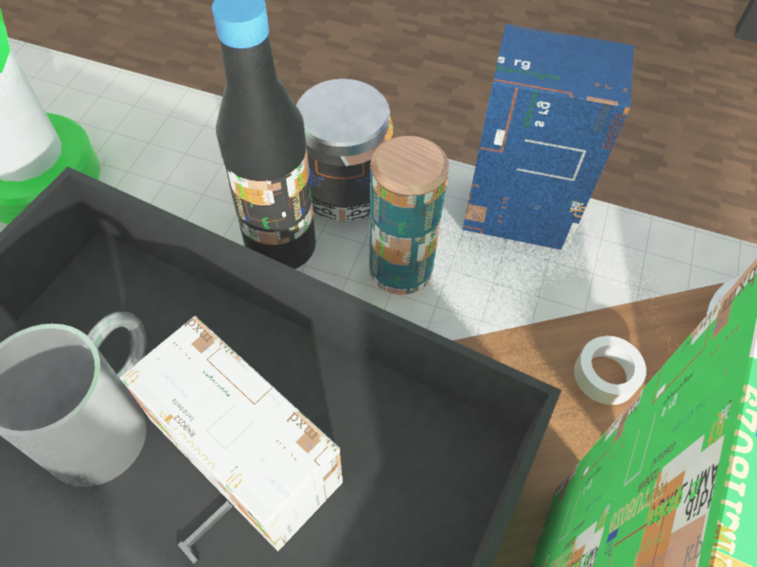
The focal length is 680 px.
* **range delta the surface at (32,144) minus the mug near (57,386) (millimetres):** 77
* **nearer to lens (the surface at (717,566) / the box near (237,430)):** surface at (717,566)
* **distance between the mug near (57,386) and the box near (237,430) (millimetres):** 150
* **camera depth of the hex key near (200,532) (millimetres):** 445
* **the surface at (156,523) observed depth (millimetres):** 452
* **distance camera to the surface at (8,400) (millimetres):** 428
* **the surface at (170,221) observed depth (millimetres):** 497
